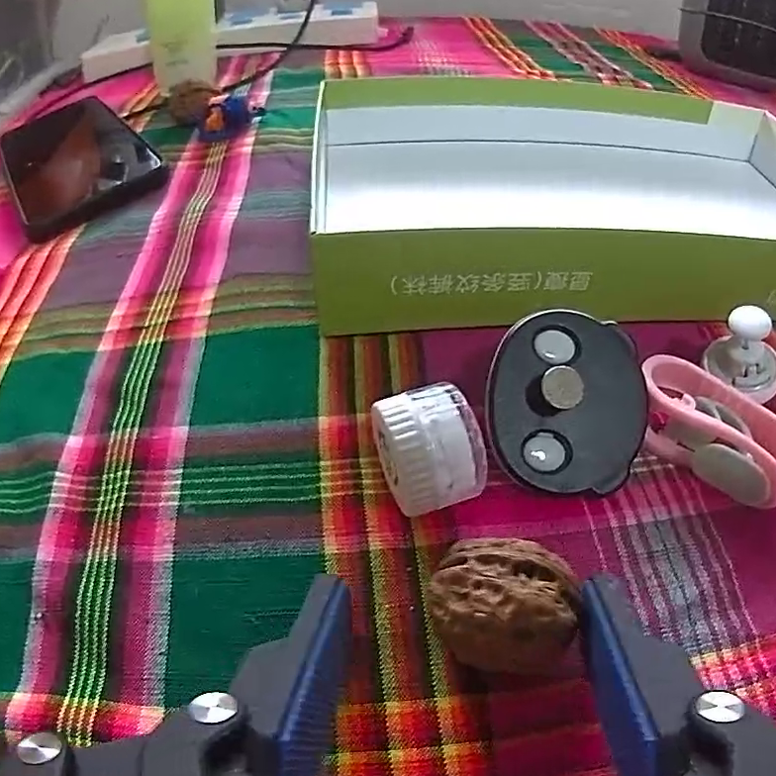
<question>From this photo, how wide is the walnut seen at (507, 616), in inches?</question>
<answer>Around 1.2 inches across.</answer>
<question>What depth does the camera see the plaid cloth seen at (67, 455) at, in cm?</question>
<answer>Its depth is about 14.5 centimeters.</answer>
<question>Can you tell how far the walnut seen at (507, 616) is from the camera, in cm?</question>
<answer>10.5 centimeters or so.</answer>
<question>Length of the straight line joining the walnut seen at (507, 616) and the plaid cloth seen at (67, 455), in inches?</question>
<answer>Approximately 5.0 inches.</answer>
